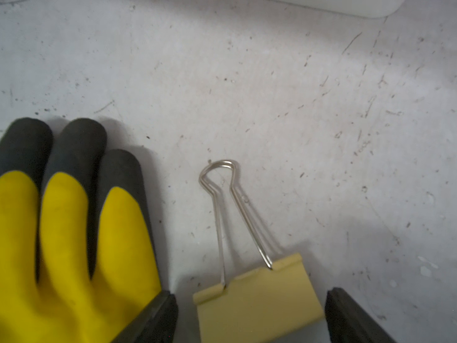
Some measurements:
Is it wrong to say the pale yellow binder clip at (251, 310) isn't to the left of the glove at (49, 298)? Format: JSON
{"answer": "no"}
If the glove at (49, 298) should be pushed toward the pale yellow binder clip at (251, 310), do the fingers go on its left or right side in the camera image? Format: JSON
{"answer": "left"}
